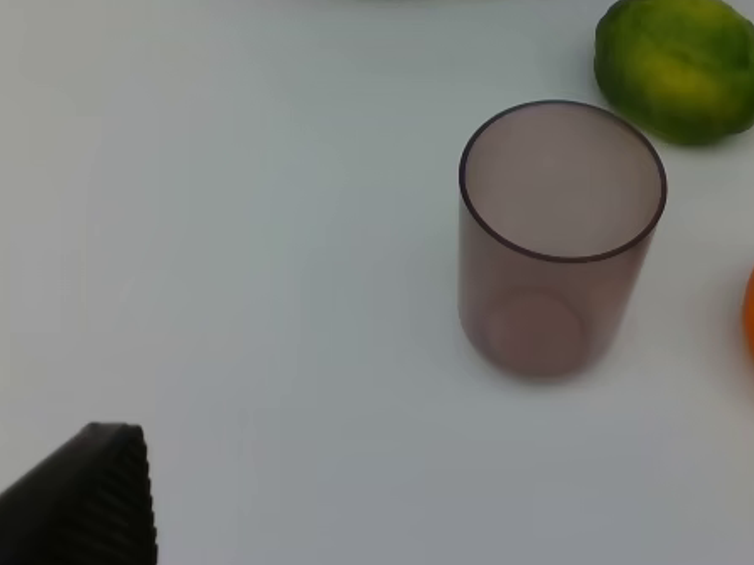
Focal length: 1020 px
Should you shift left or right to be lined up with the cup?
Right.
How far ahead, along the approach direction, is the cup from the gripper fingers (centimetres)?
22.6 cm.
